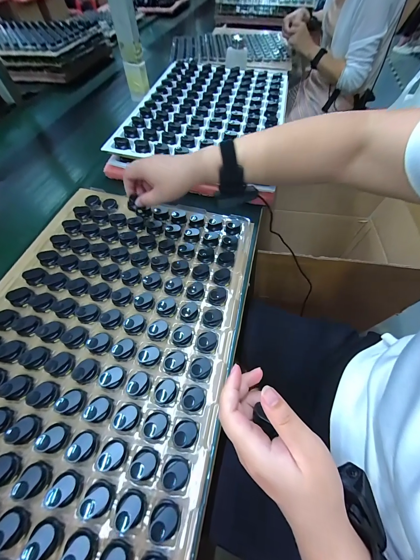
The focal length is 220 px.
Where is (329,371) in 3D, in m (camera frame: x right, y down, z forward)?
(0.269, 0.207, 0.506)

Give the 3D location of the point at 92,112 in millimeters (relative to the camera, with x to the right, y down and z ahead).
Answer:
(-413, -591, 787)

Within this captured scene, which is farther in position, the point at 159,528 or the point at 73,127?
the point at 73,127

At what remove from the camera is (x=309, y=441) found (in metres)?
0.172

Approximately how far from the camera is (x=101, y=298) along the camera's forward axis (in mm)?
349

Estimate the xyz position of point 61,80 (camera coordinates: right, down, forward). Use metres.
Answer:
(-0.508, -0.685, 0.765)

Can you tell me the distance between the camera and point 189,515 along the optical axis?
233mm

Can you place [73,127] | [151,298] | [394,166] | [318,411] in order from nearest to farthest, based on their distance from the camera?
[394,166] → [151,298] → [318,411] → [73,127]

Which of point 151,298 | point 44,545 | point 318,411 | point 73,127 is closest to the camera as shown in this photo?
point 44,545

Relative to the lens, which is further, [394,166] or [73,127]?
[73,127]

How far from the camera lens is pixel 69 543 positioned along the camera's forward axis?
216 millimetres

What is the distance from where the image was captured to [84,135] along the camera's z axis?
821mm

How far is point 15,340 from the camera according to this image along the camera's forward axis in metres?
0.307

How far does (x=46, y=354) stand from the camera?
300 millimetres

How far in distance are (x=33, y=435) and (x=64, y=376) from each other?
65 millimetres

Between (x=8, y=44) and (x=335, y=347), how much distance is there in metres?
1.352

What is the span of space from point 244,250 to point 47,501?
40.3 cm

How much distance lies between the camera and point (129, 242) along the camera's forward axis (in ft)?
1.333

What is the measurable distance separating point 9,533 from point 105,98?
1.063 metres

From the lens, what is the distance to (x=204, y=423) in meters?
0.271

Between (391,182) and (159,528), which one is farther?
(391,182)

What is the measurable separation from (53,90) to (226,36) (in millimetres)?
766

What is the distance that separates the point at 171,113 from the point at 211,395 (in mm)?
591
